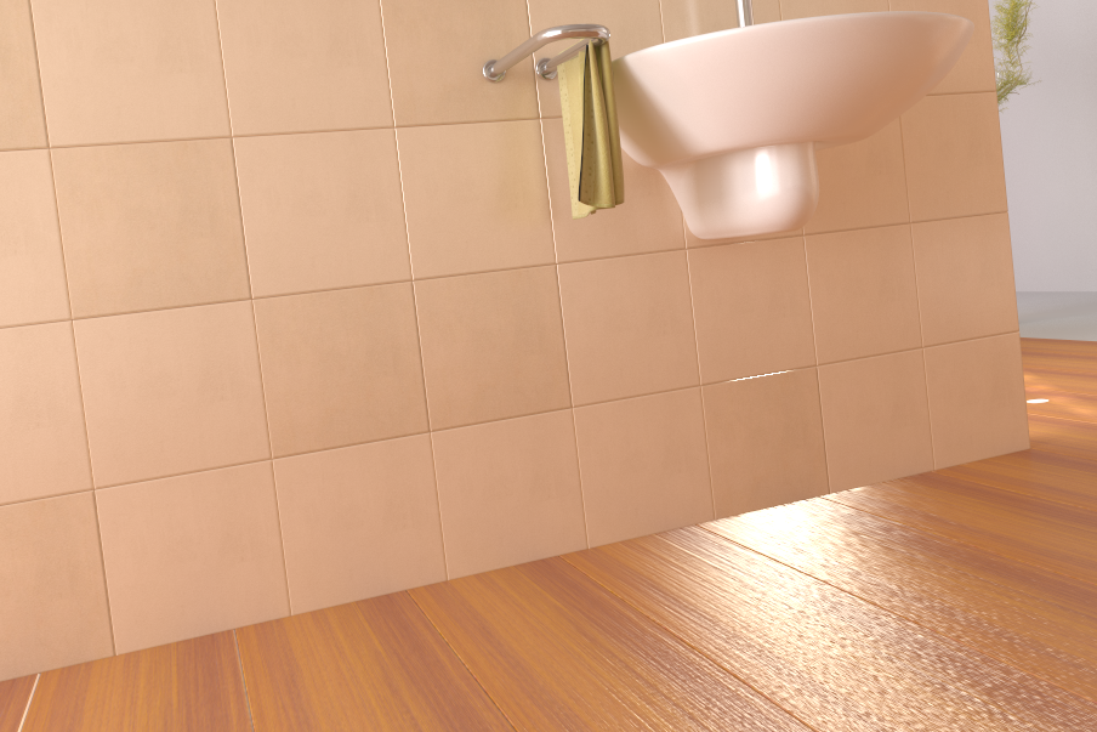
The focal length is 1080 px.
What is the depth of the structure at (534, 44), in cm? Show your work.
Endpoints: (492, 82), (595, 24)
Physical span ≈ 19.8 cm
Apparent span = √((595 − 492)² + (82 − 24)²) = 118 px
Depth = focal length × physical span / apparent span = 1080 × 19.8 / 118 = 181.2 cm
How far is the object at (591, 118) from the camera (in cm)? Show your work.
Endpoints: (591, 40), (608, 208)
Physical span ≈ 28.5 cm
Apparent span = √((608 − 591)² + (208 − 40)²) = 169 px
Depth = focal length × physical span / apparent span = 1080 × 28.5 / 169 = 182.1 cm
